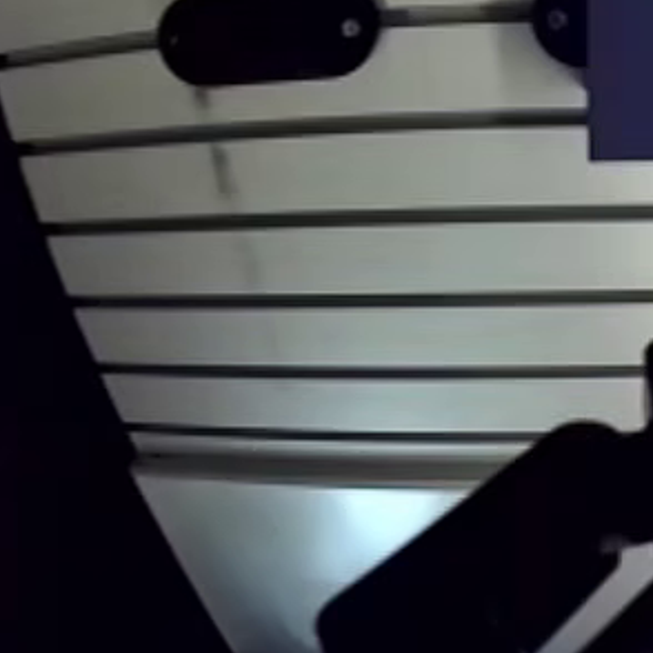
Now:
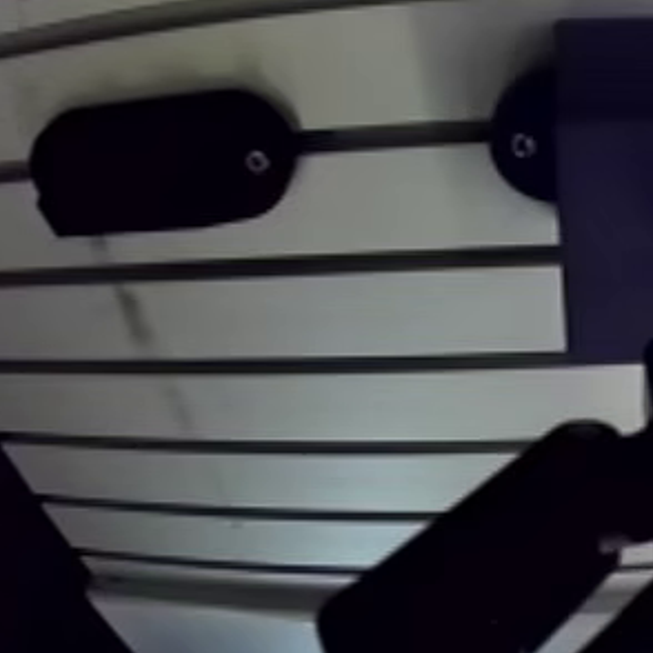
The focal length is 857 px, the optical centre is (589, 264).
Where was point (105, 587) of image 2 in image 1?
[148, 464]
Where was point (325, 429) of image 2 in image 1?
[375, 281]
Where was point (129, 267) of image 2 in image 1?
[225, 127]
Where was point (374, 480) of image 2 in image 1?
[412, 334]
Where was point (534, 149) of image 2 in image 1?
[566, 22]
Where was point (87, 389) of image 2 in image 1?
[167, 247]
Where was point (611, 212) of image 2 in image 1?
[627, 35]
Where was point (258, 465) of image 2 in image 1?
[312, 320]
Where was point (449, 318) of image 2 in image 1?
[490, 173]
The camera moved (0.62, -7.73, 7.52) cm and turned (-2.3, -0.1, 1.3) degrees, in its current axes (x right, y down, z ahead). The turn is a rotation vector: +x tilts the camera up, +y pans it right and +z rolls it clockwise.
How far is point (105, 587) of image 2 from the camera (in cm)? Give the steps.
Same point in image 1: (148, 464)
Lens distortion: too large to triangulate
Depth ≈ 42.9 cm
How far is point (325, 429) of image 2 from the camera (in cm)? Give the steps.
Same point in image 1: (375, 281)
Lens distortion: too large to triangulate
Depth ≈ 35.2 cm
